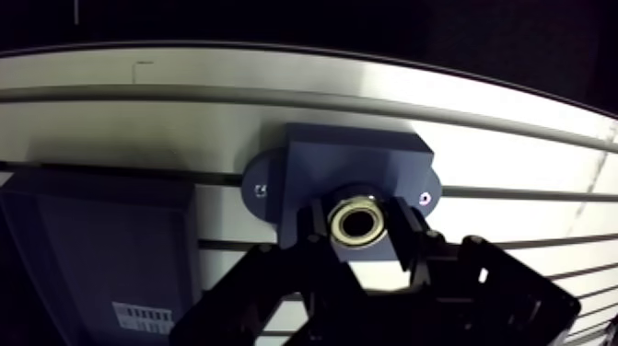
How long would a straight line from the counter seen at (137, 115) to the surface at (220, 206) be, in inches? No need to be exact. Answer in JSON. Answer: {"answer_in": 3}
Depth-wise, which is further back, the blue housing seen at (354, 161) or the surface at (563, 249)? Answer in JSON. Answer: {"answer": "surface at (563, 249)"}
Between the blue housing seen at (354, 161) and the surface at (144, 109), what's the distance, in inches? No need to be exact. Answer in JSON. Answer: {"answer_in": 4}
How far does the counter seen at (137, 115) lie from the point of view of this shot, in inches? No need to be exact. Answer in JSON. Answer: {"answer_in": 7}
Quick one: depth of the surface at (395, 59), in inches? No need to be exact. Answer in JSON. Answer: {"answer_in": 7}
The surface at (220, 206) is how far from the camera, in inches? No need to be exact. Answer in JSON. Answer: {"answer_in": 8}
